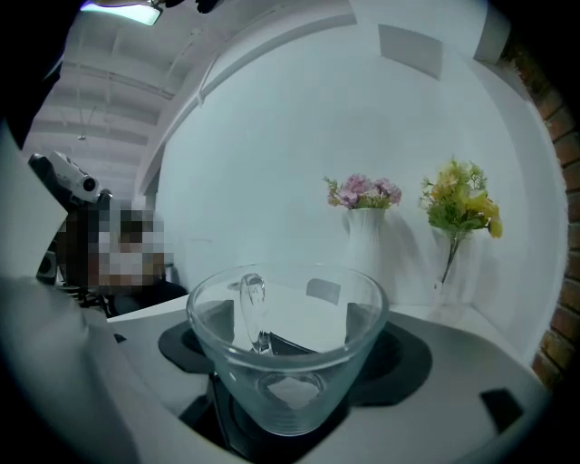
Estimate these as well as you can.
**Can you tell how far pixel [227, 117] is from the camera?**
around 586 mm

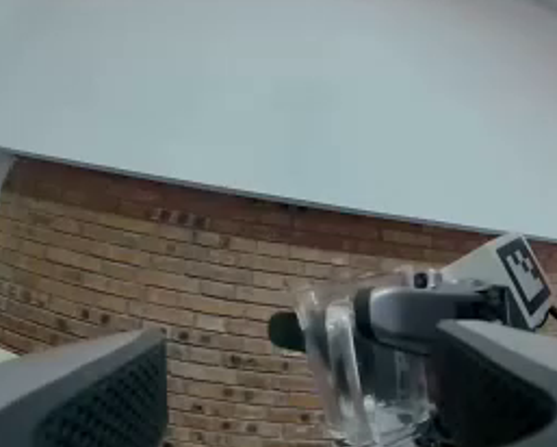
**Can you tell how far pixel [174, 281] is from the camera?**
around 1162 mm

